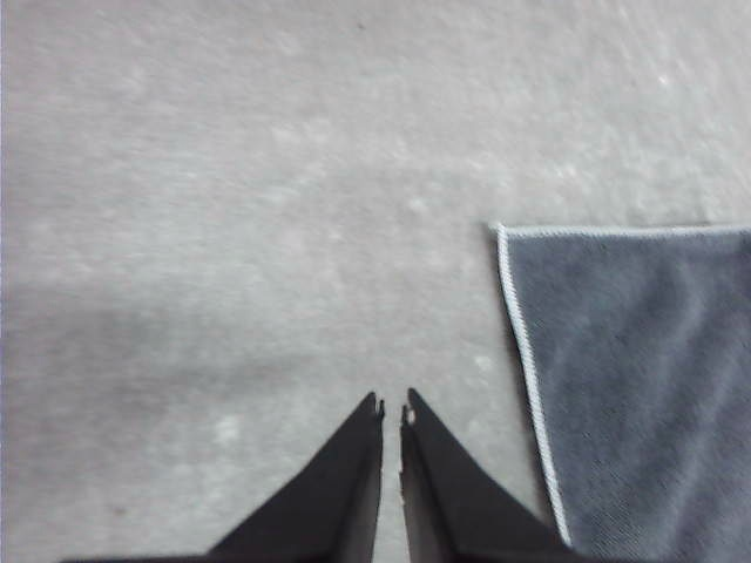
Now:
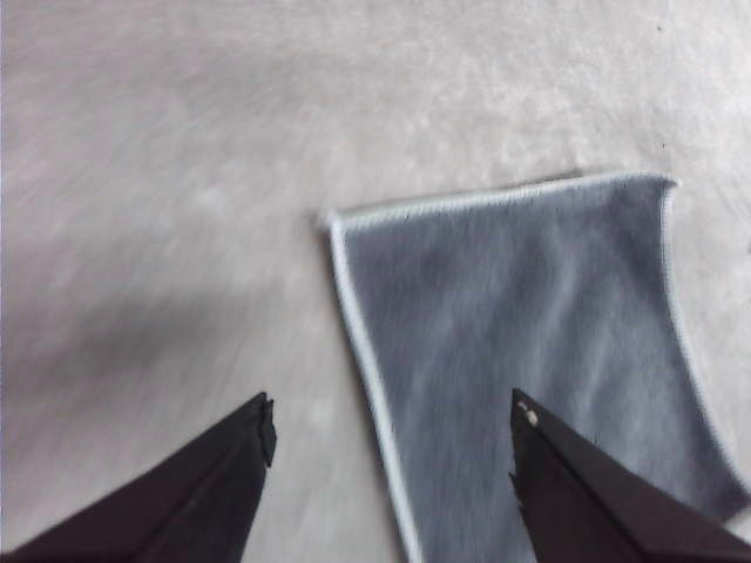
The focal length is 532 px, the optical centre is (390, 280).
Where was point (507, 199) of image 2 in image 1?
[642, 235]
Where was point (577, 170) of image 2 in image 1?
[707, 222]
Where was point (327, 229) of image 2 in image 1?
[496, 234]
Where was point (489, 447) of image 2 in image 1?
[618, 425]
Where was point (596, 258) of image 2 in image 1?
[725, 296]
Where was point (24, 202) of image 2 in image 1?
[321, 190]
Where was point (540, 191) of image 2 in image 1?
[672, 232]
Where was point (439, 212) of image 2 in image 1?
[581, 237]
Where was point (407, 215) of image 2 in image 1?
[556, 234]
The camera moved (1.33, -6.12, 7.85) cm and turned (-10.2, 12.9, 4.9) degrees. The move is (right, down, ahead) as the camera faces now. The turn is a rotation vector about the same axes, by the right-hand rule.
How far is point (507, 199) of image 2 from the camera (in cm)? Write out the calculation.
Same point in image 1: (642, 235)
Lens distortion: small
With the camera's turn undone = (642, 235) rotated by (10.2, -12.9, -4.9) degrees = (505, 128)
Parallax in y = 128 - 199 = -71 px
Pixels from centre = 128 - 280 = -152 px
Depth = (focal length * move down - pixels from centre * move ahead) / parallax = (532 * (-6.12) - (-152) * 7.85) / (-71) = (-3255.84 - (-1193.2)) / (-71) = -2062.64 / (-71) = 29.1 cm
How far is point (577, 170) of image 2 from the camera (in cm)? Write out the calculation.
Same point in image 1: (707, 222)
Lens distortion: small
With the camera's turn undone = (707, 222) rotated by (10.2, -12.9, -4.9) degrees = (561, 113)
Parallax in y = 113 - 170 = -57 px
Pixels from centre = 113 - 280 = -167 px
Depth = (focal length * move down - pixels from centre * move ahead) / parallax = (532 * (-6.12) - (-167) * 7.85) / (-57) = (-3255.84 - (-1310.95)) / (-57) = -1944.89 / (-57) = 34.1 cm
